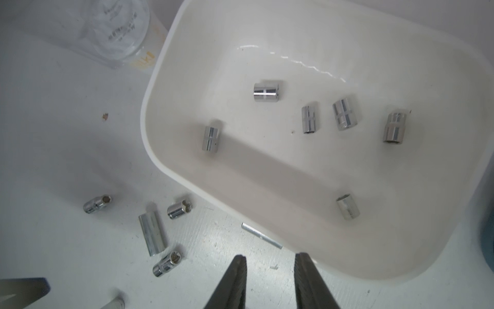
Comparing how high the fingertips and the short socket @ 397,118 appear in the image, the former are lower.
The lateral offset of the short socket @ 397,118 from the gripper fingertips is 130 millimeters right.
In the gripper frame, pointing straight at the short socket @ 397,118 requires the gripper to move up.
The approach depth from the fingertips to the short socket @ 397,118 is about 103 millimeters.
